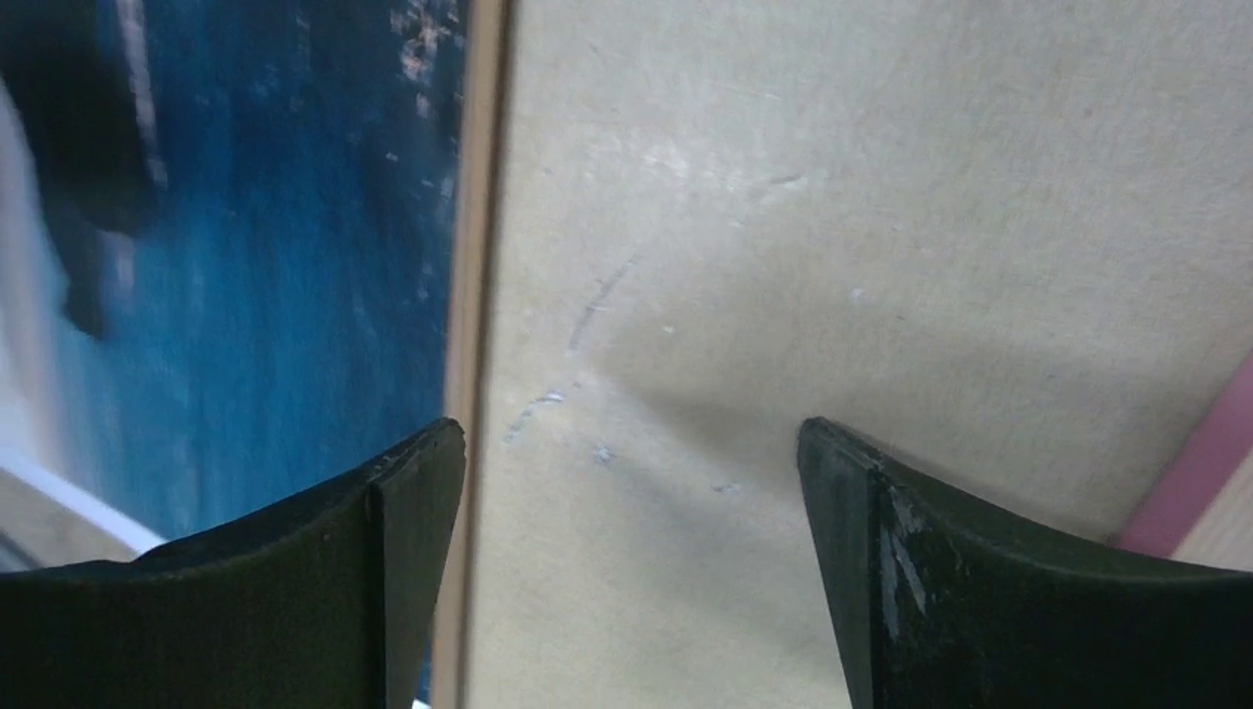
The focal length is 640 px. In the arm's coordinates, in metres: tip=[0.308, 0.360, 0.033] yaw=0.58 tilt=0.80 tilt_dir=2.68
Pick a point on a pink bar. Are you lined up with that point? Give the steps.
Pink bar: at (1219, 442)
Going straight down, the gripper lands at: (666, 409)
Gap right in the picture: about 0.112 m
Gap up in the picture: about 0.008 m, after correcting for the viewing angle (in raw pixels, the point is below the landing spot)
Picture right, in the arm's axes = (cos(yaw), sin(yaw)) = (cos(0.58), sin(0.58)) = (0.836, 0.548)
Picture up, in the arm's axes = (-sin(yaw), cos(yaw)) = (-0.548, 0.836)
Move = gap right * picture right + gap up * picture up = 0.112 * (0.836, 0.548) + 0.008 * (-0.548, 0.836) = (0.089, 0.068) m
New position = tip + move = (0.308, 0.360) + (0.089, 0.068) = (0.397, 0.428) m
Length of the move = sqrt(0.089^2 + 0.068^2) = 0.112 m
Lined up (within 0.02 m)? 0.112 >= 0.02, so no
